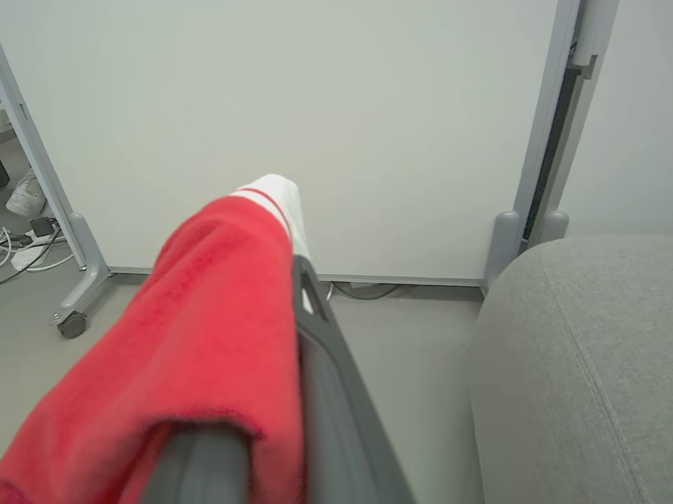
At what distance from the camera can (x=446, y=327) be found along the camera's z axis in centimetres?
80.0

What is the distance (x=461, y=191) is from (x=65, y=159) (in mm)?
826

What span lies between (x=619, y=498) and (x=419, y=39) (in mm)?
573

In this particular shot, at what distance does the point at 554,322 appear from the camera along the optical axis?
1.193 ft

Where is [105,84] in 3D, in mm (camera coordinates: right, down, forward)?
(-432, -317, 619)

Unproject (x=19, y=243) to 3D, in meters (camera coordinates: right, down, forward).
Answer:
(-1.107, -0.031, 1.114)

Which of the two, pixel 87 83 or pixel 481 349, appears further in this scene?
pixel 87 83

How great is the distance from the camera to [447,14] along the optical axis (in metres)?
0.540

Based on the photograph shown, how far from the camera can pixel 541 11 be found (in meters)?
0.532

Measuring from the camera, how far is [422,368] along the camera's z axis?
71.7 centimetres

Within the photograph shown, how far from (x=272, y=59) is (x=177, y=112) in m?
0.207

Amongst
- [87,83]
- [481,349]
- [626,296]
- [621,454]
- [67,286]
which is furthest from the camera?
[67,286]

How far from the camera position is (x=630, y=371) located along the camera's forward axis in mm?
293

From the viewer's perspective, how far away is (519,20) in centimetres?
54.0

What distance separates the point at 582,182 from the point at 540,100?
0.170 meters

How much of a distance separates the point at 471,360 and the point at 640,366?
25.8 centimetres

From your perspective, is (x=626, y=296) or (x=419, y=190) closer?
(x=626, y=296)

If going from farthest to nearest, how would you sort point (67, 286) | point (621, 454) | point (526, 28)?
point (67, 286) → point (526, 28) → point (621, 454)

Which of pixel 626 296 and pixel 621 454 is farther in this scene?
pixel 626 296

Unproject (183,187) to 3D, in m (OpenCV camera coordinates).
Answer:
(-0.323, -0.137, 0.734)

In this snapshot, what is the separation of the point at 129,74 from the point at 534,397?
75.8 centimetres

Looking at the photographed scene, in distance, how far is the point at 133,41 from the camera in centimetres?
57.6

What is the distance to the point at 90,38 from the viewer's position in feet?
1.885
